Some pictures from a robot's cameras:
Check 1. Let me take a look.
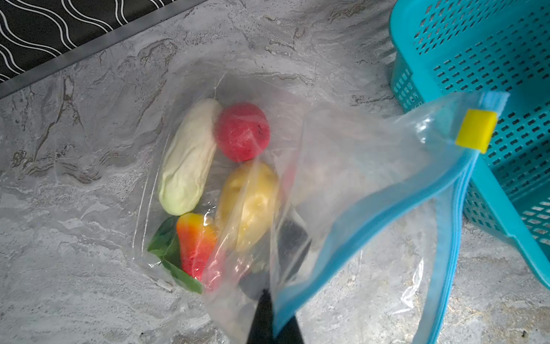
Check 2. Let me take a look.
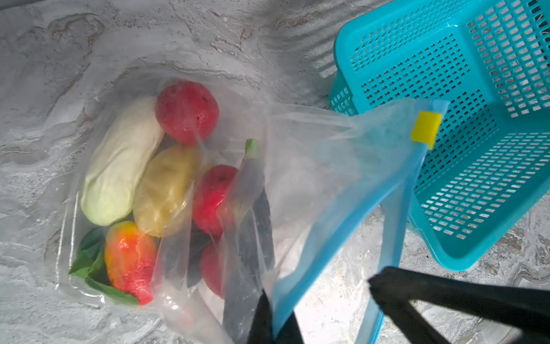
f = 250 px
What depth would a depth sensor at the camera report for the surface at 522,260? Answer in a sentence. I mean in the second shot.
The surface at 522,260 is at a depth of 0.407 metres.
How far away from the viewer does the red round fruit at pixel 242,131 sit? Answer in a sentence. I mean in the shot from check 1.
The red round fruit at pixel 242,131 has a depth from the camera of 0.265 metres.
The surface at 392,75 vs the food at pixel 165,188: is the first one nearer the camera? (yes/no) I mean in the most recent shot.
No.
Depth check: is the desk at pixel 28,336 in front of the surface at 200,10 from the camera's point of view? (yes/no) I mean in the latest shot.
Yes.
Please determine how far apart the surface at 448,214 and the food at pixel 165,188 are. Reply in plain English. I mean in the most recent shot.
Straight-line distance, the surface at 448,214 to the food at pixel 165,188: 0.337 metres.
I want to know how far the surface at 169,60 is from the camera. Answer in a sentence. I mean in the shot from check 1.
Seen from the camera, the surface at 169,60 lies at a depth of 0.328 metres.
